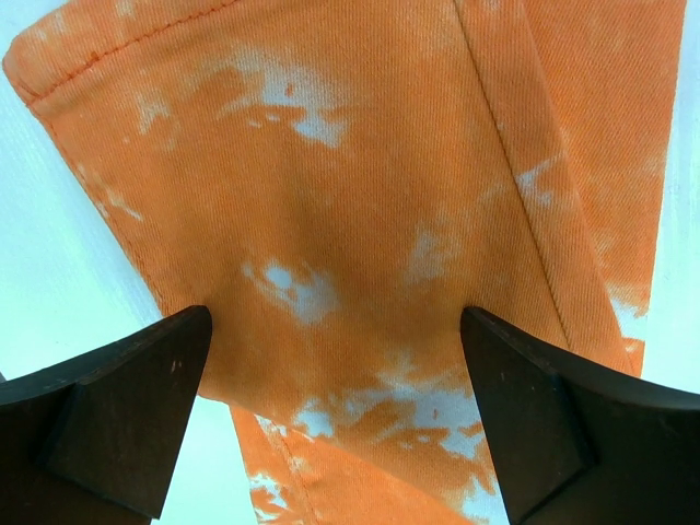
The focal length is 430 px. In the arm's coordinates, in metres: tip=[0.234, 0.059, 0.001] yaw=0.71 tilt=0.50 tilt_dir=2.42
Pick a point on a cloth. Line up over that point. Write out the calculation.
Cloth: at (336, 174)
Where the gripper would land: (336, 315)
Error right in the image ≈ 0.001 m
Error up in the image ≈ 0.049 m
Image right, in the arm's axes = (cos(yaw), sin(yaw)) = (cos(0.71), sin(0.71)) = (0.758, 0.652)
Image up, in the arm's axes = (-sin(yaw), cos(yaw)) = (-0.652, 0.758)
Move = error right · image right + error up · image up = 0.001 · (0.758, 0.652) + 0.049 · (-0.652, 0.758) = (-0.031, 0.038) m
New position = tip + move = (0.234, 0.059) + (-0.031, 0.038) = (0.203, 0.097) m
Length of the move = √((-0.031)² + 0.038²) = 0.049 m
Lined up already (within 0.02 m)? 0.049 ≥ 0.02, so no
